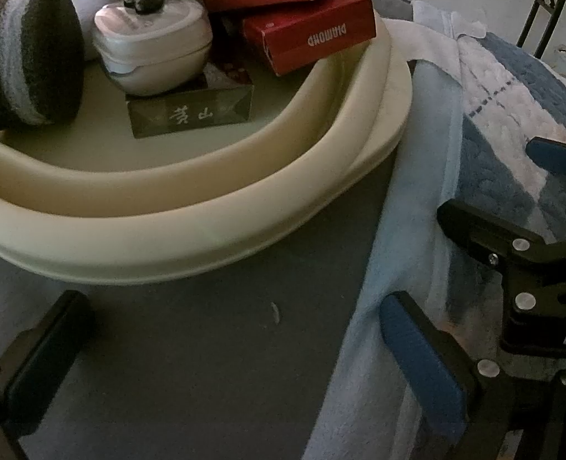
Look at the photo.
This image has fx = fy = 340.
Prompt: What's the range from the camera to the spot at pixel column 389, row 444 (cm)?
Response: Around 9.2 cm

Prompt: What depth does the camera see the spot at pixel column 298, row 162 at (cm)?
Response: Around 10.5 cm

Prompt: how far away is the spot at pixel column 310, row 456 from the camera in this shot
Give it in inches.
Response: Around 3.5 in

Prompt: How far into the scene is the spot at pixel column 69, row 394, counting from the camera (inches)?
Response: Around 3.4 in

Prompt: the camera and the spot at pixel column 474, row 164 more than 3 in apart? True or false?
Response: True

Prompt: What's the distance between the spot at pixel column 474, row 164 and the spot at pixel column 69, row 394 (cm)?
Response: Around 19.9 cm

